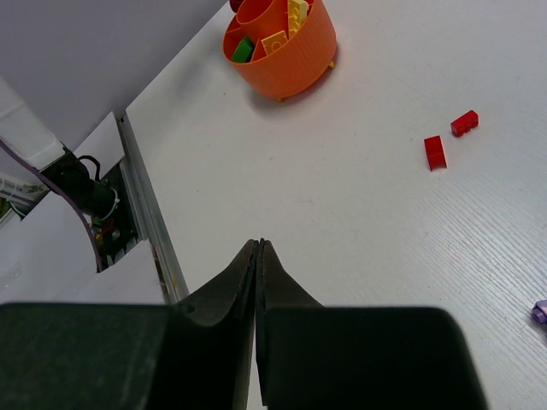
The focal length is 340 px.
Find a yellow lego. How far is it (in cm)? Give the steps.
Position in the image: (274, 42)
Edge pixels: (264, 47), (286, 37)
Size in the image = √((286 − 264)² + (47 − 37)²) = 24 px
Real size ≈ 3.1 cm
Distance from the camera = focal length × real size ÷ size in the image = 340 × 3.1 ÷ 24 = 43.9 cm
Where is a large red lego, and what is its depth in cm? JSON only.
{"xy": [467, 121], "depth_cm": 33.6}
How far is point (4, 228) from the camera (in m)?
0.902
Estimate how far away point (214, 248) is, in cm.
47.1
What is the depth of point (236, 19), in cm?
48.9
